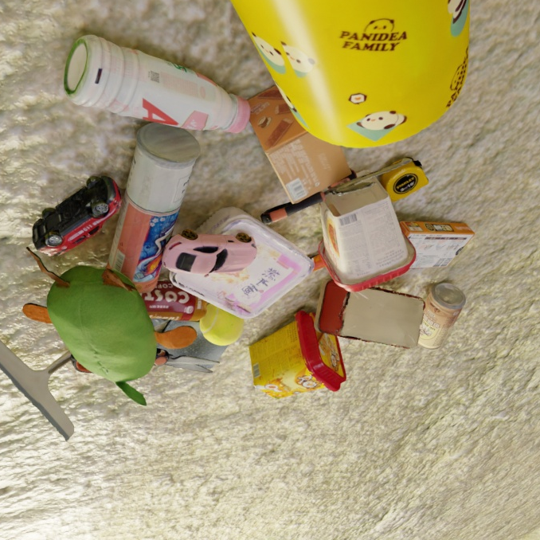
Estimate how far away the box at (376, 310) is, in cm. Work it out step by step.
Opposite edges: (318, 305), (421, 322)
Real span parallel to the image plane ~ 16.0 cm
Apparent span = sqrt((421 - 318)**2 + (322 - 305)**2) = 104 px
Focal length ~ 730 px
Depth = focal length * real span / apparent span = 730 * 16.0 / 104 = 112.3 cm
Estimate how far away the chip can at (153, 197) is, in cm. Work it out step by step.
Opposite edges: (176, 127), (139, 290)
Real span parallel to the image plane ~ 19.7 cm
Apparent span = sqrt((176 - 139)**2 + (290 - 127)**2) = 167 px
Depth = focal length * real span / apparent span = 730 * 19.7 / 167 = 86.1 cm
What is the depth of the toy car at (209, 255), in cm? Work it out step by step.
Opposite edges: (162, 250), (256, 255)
Real span parallel to the image plane ~ 11.3 cm
Apparent span = sqrt((256 - 162)**2 + (255 - 250)**2) = 94 px
Depth = focal length * real span / apparent span = 730 * 11.3 / 94 = 87.8 cm
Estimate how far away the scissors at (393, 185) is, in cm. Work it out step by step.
Opposite edges: (264, 223), (421, 165)
Real span parallel to the image plane ~ 19.6 cm
Apparent span = sqrt((421 - 264)**2 + (223 - 165)**2) = 167 px
Depth = focal length * real span / apparent span = 730 * 19.6 / 167 = 85.7 cm
